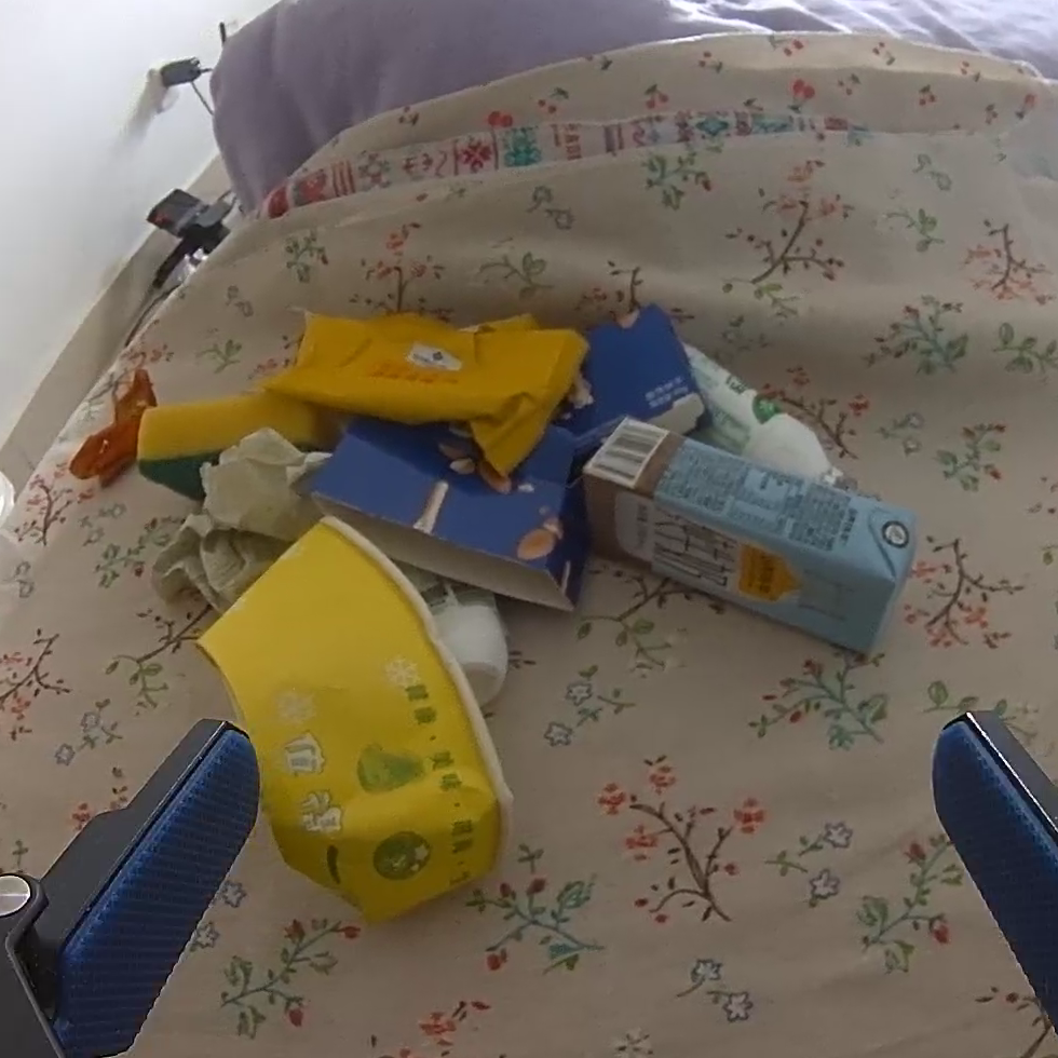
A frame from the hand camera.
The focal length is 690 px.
The light blue milk carton at 754,543: how wide in m? Answer in JSON.
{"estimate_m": 0.056}
Identify the one closer to the camera: the crushed yellow paper bowl or the light blue milk carton at 754,543. Answer in JSON.
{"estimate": "crushed yellow paper bowl"}
Which is the more distant of the yellow wrapper and the purple duvet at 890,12? Answer in JSON.
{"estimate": "purple duvet"}
Depth reading at the torn blue carton at 473,521 in m? Answer in JSON.
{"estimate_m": 0.269}
Let me know the length of the light blue milk carton at 754,543. In m, please. Answer in JSON.
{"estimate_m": 0.129}
